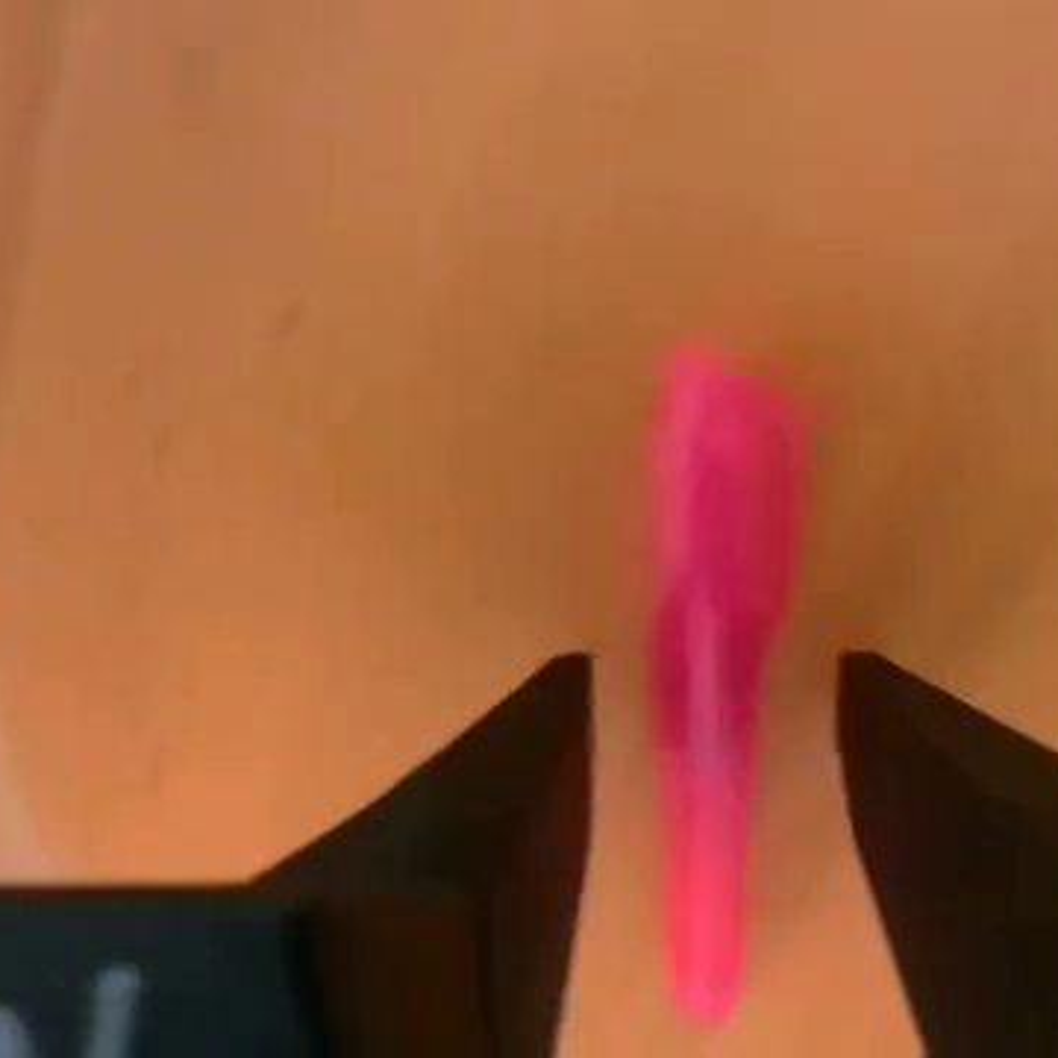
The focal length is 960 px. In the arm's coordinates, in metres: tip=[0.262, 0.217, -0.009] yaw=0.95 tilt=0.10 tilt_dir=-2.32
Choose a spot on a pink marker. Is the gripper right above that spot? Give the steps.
Pink marker: pixel (724, 421)
Where the gripper would land: (725, 692)
Offset right in the picture: about 0.000 m
Offset up in the picture: about 0.033 m
Picture right, in the arm's axes = (cos(yaw), sin(yaw)) = (cos(0.95), sin(0.95)) = (0.582, 0.813)
Picture up, in the arm's axes = (-sin(yaw), cos(yaw)) = (-0.813, 0.582)
Move = offset right * picture right + offset up * picture up = 0.000 * (0.582, 0.813) + 0.033 * (-0.813, 0.582) = (-0.027, 0.019) m
Target = tip + move = (0.262, 0.217) + (-0.027, 0.019) = (0.235, 0.236) m
Distance to move = sqrt((-0.027)^2 + 0.019^2) = 0.033 m
Lined up (within 0.02 m)? 0.033 >= 0.02, so no
